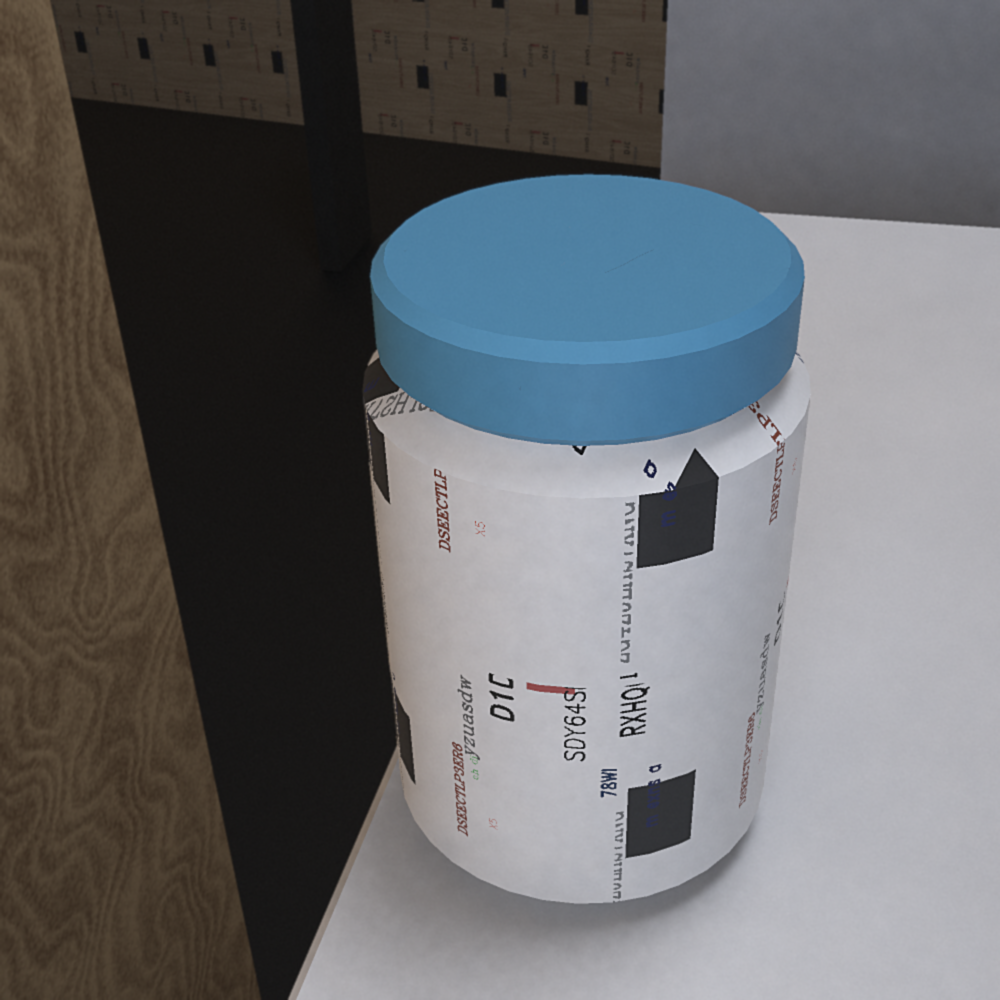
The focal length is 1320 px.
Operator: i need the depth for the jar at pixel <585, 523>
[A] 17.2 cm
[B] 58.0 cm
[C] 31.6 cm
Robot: [A] 17.2 cm
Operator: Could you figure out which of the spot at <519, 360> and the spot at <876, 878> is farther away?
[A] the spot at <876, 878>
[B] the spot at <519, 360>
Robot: [A] the spot at <876, 878>
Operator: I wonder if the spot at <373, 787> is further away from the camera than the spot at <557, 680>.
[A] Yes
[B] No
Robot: [A] Yes
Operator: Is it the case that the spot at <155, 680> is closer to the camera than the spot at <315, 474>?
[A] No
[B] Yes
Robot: [B] Yes
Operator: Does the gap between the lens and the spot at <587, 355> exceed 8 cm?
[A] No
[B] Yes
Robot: [B] Yes
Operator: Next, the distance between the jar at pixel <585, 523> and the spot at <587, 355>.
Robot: 2.3 cm
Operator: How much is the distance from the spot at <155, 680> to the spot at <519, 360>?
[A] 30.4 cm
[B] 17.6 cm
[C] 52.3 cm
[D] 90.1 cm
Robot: [C] 52.3 cm
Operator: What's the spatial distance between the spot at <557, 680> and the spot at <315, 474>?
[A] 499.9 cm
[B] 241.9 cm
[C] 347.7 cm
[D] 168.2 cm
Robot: [D] 168.2 cm
